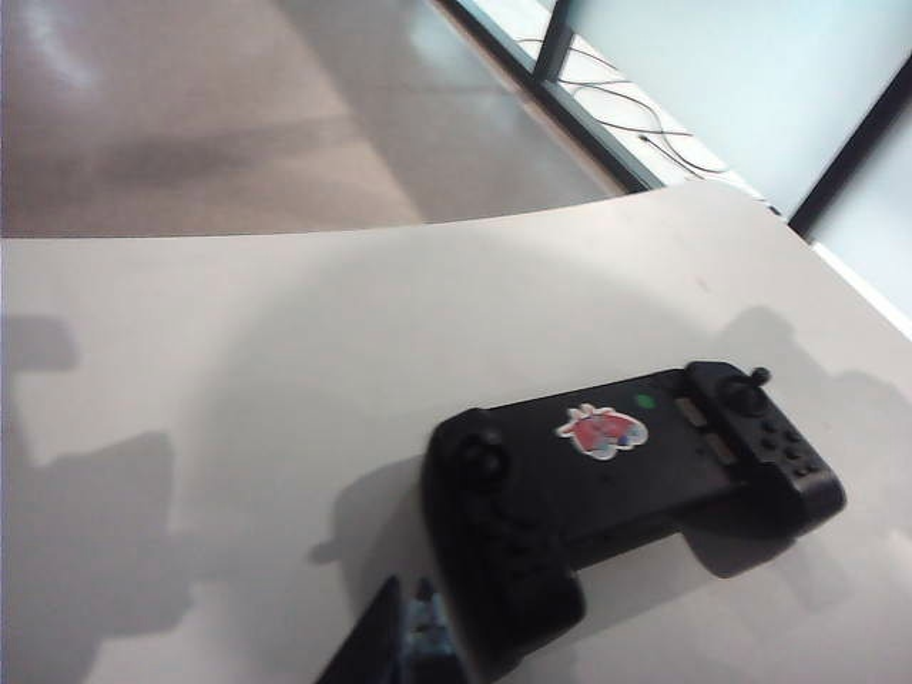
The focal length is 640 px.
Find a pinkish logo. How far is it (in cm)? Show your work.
Position in the image: (600, 431)
Edge pixels: (570, 419), (634, 446)
Apparent size = sqrt((634 - 570)**2 + (446 - 419)**2) = 69 px
True size ~ 3.7 cm
Distance = focal length * true size / apparent size = 640 * 3.7 / 69 = 34.3 cm
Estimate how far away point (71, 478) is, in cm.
28.3
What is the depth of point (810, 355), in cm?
48.1
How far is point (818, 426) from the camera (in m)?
0.43
